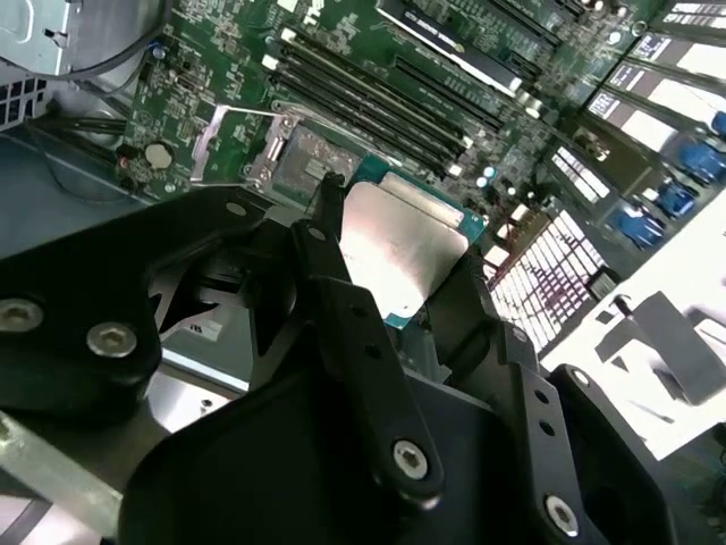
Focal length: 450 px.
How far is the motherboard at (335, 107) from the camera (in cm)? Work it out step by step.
Real size ≈ 32.7 cm
Edge pixels: (133, 107), (582, 107)
Size in pixels = 582 − 133 = 449 px
Distance from the camera = focal length × real size ÷ size in pixels = 450 × 32.7 ÷ 449 = 32.8 cm
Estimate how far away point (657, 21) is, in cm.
28.4
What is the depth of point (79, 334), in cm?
6.0
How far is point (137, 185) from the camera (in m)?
0.36
